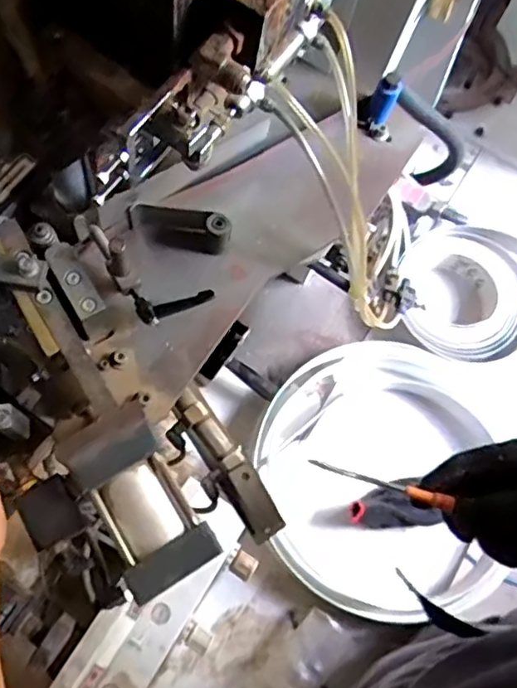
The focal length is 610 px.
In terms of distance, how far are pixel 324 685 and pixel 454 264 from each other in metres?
0.619

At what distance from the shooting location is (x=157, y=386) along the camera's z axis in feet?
1.865

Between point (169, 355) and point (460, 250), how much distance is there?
55.0 centimetres

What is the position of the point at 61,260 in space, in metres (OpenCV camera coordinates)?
(-0.180, -0.076, 0.535)

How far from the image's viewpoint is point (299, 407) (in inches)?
35.38

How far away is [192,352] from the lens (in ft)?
1.930

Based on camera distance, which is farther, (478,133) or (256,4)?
(478,133)

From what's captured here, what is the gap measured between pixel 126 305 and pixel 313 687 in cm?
52.1

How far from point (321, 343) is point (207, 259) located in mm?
355

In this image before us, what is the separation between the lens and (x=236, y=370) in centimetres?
86.1

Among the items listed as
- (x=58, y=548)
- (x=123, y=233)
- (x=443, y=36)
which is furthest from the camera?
(x=443, y=36)

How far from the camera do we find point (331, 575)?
0.844 meters

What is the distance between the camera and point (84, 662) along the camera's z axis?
685 mm

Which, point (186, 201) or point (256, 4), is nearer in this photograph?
point (256, 4)

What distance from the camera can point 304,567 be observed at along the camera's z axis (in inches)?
33.29

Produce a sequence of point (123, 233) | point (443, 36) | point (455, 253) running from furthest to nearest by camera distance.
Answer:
1. point (455, 253)
2. point (443, 36)
3. point (123, 233)

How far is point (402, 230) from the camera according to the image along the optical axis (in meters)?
0.835

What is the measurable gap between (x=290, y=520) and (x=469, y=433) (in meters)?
0.291

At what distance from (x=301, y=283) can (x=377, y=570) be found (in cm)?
42.7

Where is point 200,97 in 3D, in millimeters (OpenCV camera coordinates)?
(-45, -186, 447)

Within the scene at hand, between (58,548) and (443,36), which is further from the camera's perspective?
(443,36)

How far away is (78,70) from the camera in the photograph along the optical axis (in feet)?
1.499

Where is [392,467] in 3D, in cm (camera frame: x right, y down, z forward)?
(19.4, 18.1, 92.2)
